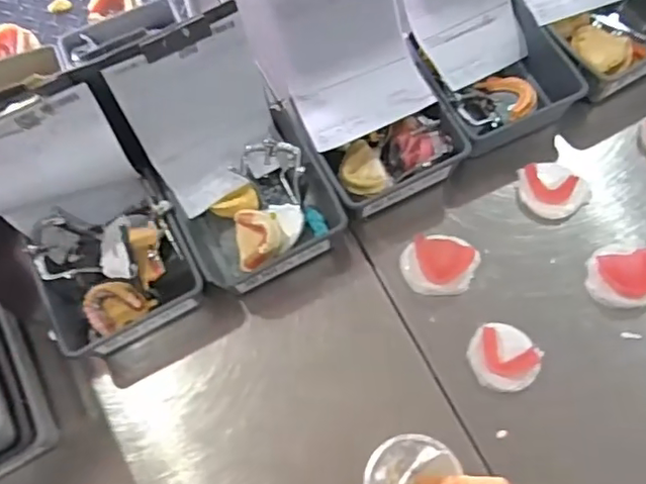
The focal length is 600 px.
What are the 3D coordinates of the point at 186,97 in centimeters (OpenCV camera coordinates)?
(-14.7, -15.6, 64.5)

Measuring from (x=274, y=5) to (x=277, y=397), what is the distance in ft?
1.359

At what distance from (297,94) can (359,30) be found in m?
0.099

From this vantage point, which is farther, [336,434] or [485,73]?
[485,73]

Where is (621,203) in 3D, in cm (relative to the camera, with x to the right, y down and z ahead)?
(34.6, -4.5, 69.0)

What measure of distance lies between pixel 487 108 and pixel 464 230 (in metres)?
0.166

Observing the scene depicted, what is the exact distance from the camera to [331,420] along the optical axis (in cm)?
62.4

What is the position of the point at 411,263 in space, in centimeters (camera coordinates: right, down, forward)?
(9.9, 2.3, 66.5)

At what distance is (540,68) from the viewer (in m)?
0.743

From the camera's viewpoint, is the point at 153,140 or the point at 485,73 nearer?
the point at 153,140

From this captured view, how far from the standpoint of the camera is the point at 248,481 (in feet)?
2.044

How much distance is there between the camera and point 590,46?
28.71 inches

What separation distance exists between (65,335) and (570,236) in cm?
56.0

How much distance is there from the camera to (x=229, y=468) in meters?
0.628

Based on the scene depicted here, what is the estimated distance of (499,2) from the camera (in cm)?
72.9

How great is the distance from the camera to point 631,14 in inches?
30.84

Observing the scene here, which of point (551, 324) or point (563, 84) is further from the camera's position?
point (563, 84)

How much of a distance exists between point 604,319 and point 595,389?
2.94 inches

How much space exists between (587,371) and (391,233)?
0.257 metres

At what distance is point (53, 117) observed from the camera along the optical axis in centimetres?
58.1

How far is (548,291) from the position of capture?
65.5cm
